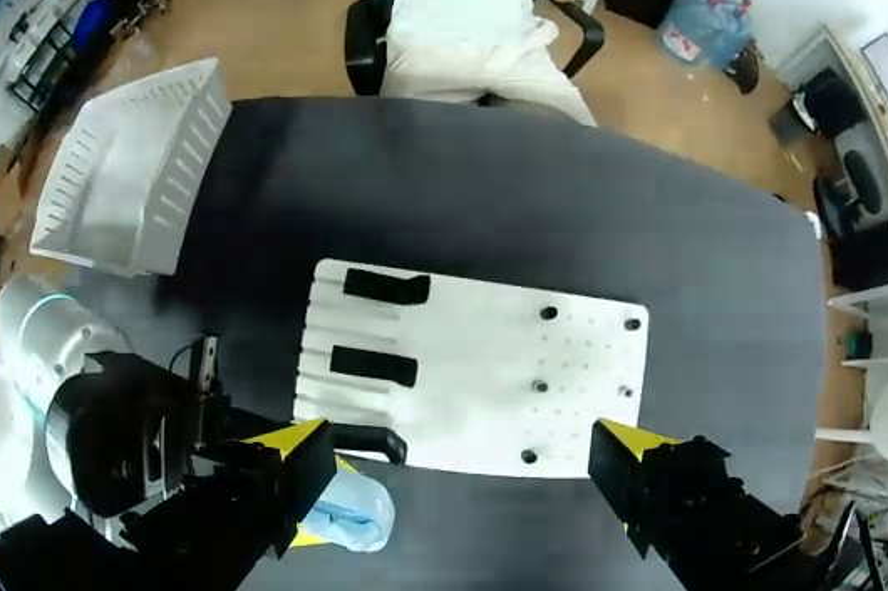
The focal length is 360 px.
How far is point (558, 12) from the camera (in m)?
1.298
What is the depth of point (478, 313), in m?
0.287
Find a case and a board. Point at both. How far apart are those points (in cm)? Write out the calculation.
Case: pixel (356, 516), depth ≈ 12.6 cm
Board: pixel (495, 365), depth ≈ 28.2 cm
Offset in the image plane ≈ 7.9 cm
Depth offset = 28.2 - 12.6 = 15.6 cm
Distance = sqrt(offset in the image plane^2 + depth offset^2) = sqrt(7.9^2 + 15.6^2) = 17.5 cm
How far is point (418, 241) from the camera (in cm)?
29.8
